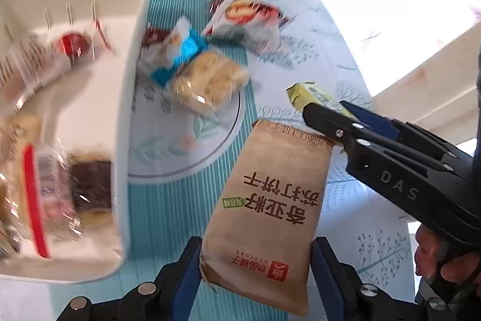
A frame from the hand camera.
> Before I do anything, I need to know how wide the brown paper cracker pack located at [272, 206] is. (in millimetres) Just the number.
54
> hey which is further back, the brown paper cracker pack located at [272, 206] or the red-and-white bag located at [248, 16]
red-and-white bag
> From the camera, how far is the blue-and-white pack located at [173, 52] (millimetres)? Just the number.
227
